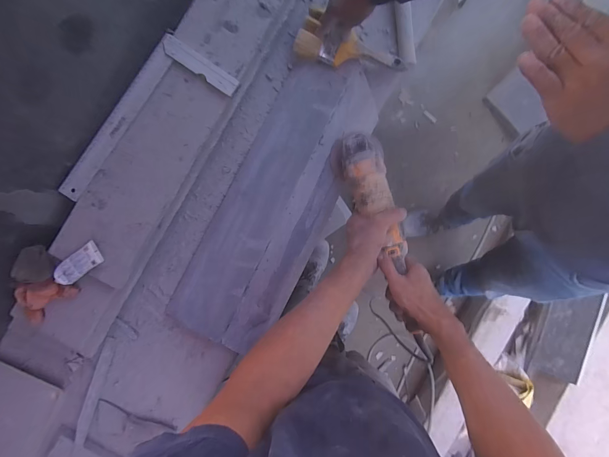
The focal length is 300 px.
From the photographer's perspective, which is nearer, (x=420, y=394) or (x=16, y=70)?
(x=16, y=70)

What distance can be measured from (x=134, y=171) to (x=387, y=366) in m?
1.299

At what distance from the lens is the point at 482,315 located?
1.184m

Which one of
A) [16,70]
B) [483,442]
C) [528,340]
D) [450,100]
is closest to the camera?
[483,442]

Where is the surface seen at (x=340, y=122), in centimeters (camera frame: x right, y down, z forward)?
(7.5, -22.3, 62.4)

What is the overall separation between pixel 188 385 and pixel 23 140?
53.4 centimetres

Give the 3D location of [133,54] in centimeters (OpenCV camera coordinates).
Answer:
(-30.9, -31.3, 53.4)

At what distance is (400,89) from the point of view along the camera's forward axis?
4.635 ft

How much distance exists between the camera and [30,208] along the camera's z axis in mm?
525

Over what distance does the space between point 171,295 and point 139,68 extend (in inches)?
17.66

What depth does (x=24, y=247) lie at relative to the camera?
1.822 ft

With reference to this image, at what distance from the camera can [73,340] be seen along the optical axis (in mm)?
592

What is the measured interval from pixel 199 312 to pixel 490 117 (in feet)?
5.086

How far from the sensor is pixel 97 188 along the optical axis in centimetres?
55.3

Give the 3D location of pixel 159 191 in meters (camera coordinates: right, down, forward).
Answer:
(-0.273, -0.070, 0.559)

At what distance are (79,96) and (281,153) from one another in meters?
0.364

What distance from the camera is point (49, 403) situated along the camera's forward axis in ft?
2.070

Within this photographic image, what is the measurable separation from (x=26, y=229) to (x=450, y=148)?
5.048 ft

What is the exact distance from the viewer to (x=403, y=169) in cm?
143.4

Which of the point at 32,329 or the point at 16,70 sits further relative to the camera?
the point at 32,329

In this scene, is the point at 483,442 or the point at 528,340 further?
the point at 528,340

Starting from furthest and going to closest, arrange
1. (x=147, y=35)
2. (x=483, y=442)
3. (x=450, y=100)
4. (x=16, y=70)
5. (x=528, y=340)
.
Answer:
1. (x=450, y=100)
2. (x=528, y=340)
3. (x=147, y=35)
4. (x=16, y=70)
5. (x=483, y=442)

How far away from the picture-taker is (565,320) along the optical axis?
124.3cm
